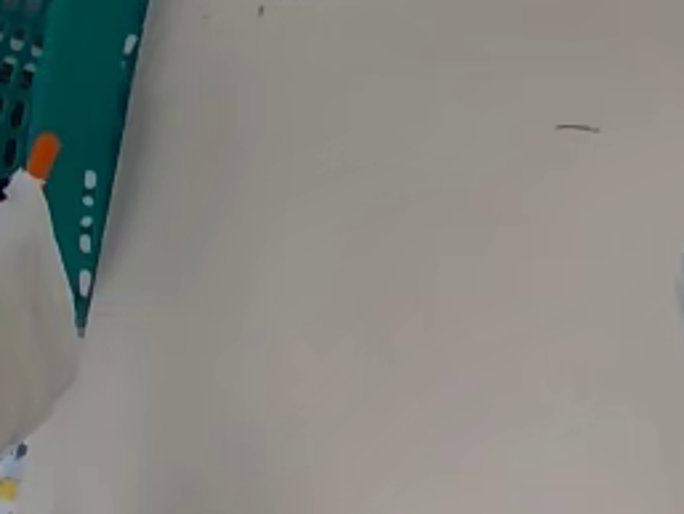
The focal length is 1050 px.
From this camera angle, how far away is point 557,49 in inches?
18.66

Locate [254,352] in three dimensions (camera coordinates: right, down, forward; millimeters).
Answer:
(-47, 53, 585)

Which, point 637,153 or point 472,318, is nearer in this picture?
point 637,153

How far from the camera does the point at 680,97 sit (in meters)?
0.422

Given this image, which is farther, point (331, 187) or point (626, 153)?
point (331, 187)

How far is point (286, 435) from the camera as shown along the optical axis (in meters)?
0.553

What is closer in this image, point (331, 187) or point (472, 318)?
point (472, 318)

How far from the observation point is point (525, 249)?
46.5 centimetres

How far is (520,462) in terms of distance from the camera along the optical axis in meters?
0.443

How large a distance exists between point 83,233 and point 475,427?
0.350m

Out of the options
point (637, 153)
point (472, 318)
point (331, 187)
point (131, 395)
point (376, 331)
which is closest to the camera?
point (637, 153)

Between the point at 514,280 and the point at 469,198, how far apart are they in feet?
0.169

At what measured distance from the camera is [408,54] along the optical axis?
544 mm

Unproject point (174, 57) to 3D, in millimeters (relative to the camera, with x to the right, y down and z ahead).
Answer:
(-110, -133, 707)

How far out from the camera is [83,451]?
686mm

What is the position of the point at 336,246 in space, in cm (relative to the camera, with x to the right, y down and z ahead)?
(-0.2, -0.6, 55.6)

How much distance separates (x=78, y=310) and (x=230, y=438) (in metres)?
0.187

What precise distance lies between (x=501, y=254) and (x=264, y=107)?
0.688 feet

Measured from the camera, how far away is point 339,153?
569mm

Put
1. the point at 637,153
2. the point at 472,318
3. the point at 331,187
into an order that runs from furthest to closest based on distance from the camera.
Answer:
the point at 331,187 > the point at 472,318 > the point at 637,153

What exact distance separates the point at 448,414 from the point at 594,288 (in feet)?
0.306

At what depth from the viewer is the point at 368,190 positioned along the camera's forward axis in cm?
54.6

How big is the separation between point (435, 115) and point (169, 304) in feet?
0.733
